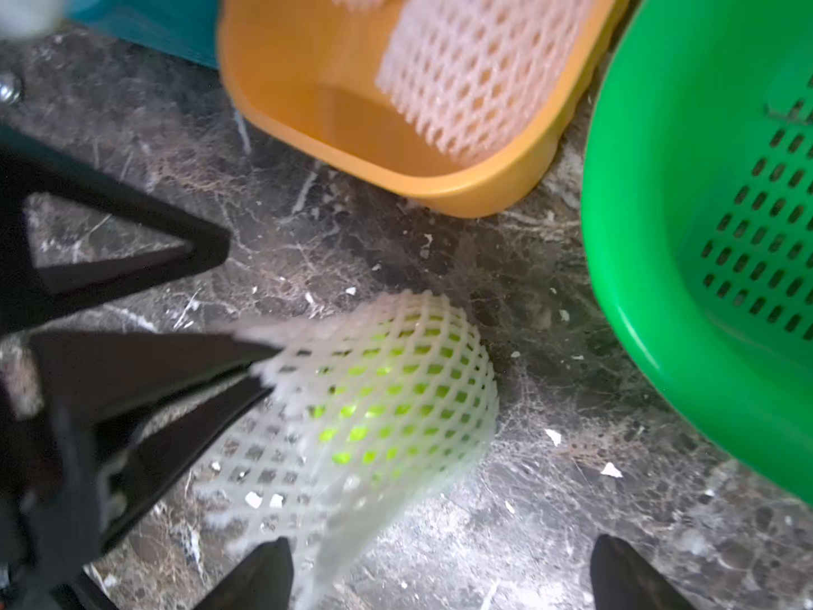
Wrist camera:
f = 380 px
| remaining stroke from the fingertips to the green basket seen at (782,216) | 3.7 inches |
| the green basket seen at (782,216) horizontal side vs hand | right |
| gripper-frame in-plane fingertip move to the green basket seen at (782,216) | right by 5.4 inches; up by 2.5 inches |
